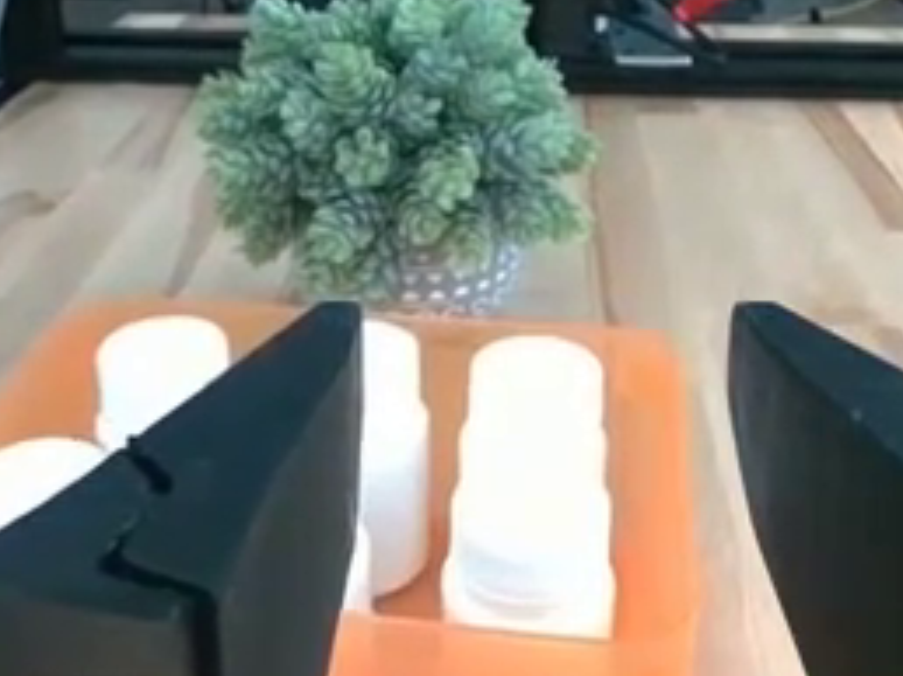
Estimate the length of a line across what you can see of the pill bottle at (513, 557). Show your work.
Actual span ≈ 3.4 cm
Opposite edges: (451, 552), (611, 565)
Span in pixels = √((611 - 451)² + (565 - 552)²) = 161 px
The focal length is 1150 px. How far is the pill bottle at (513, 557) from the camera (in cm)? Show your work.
Distance = focal length · actual span / span in pixels = 1150 · 3.4 / 161 = 24.3 cm
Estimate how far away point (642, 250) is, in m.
0.541
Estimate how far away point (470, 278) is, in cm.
42.0
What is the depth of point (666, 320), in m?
0.480
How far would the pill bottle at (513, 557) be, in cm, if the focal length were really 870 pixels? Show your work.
Distance = focal length · actual span / span in pixels = 870 · 3.4 / 161 = 18.4 cm
